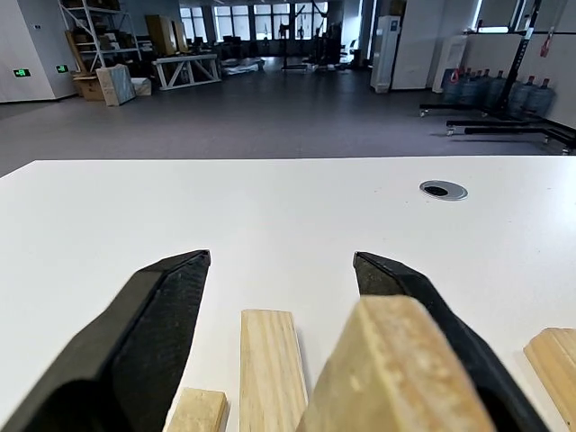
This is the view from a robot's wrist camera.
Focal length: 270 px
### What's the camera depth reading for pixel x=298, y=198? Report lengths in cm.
around 37.3 centimeters

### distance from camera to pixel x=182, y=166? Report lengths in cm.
around 47.2 centimeters

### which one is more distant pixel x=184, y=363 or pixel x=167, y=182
pixel x=167, y=182

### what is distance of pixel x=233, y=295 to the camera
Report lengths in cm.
around 23.6 centimeters

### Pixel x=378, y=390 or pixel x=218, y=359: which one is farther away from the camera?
pixel x=218, y=359

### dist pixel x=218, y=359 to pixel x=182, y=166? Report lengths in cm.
around 37.3 centimeters

